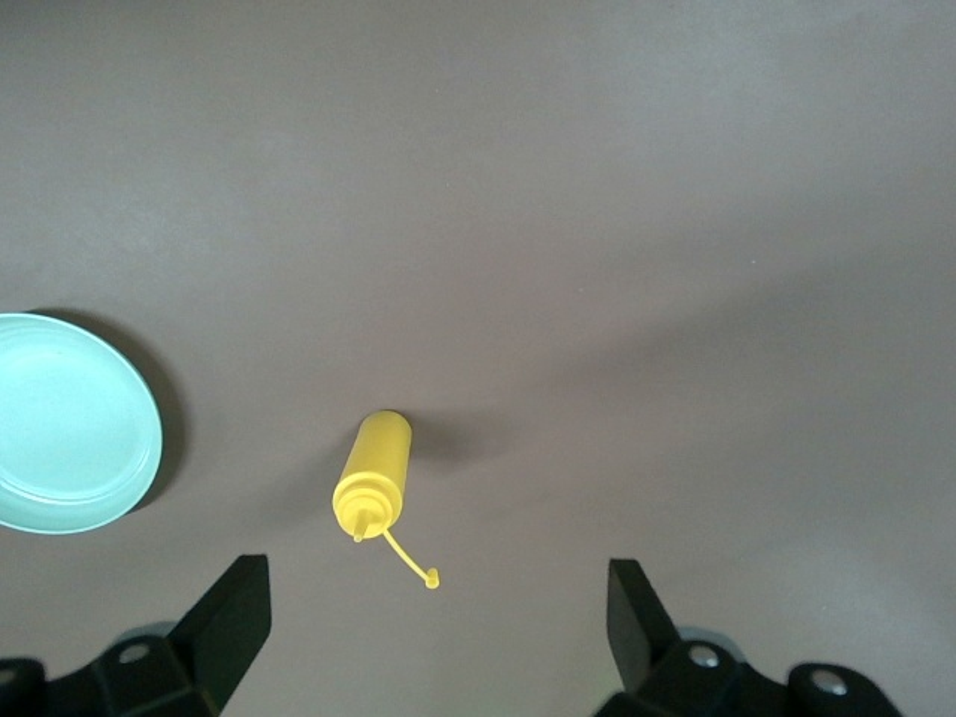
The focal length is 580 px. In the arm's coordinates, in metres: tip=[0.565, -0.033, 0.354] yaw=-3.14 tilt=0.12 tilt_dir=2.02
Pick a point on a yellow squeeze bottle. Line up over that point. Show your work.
Yellow squeeze bottle: at (369, 492)
Where the gripper would land: (443, 339)
Gap right in the picture ~ -0.052 m
Gap up in the picture ~ -0.079 m
Picture right, in the arm's axes = (cos(yaw), sin(yaw)) = (cos(-3.14), sin(-3.14)) = (-1.000, -0.002)
Picture up, in the arm's axes = (-sin(yaw), cos(yaw)) = (0.002, -1.000)
Move = gap right * picture right + gap up * picture up = -0.052 * (-1.000, -0.002) + (-0.079) * (0.002, -1.000) = (0.052, 0.079) m
Target = tip + move = (0.565, -0.033) + (0.052, 0.079) = (0.617, 0.046) m
Length of the move = sqrt(0.052**2 + 0.079**2) = 0.095 m
Lined up before the move (within 0.02 m)? 0.095 >= 0.02, so no
